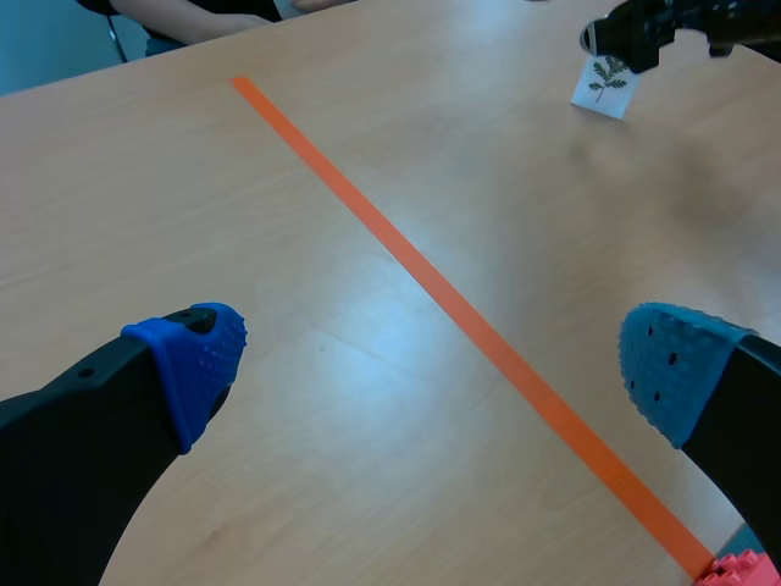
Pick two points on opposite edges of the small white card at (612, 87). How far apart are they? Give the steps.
Physical span ≈ 5.7 cm
Edges: (581, 75), (632, 96)
Apparent span = √((632 − 581)² + (96 − 75)²) = 55 px
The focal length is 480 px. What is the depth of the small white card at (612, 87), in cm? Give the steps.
Depth = focal length × physical span ÷ apparent span = 480 × 5.7 ÷ 55 = 49.7 cm
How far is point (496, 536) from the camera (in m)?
0.272
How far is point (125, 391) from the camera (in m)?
0.077
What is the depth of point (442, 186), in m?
0.442
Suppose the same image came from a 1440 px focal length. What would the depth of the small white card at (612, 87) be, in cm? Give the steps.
Depth = focal length × physical span ÷ apparent span = 1440 × 5.7 ÷ 55 = 149.2 cm
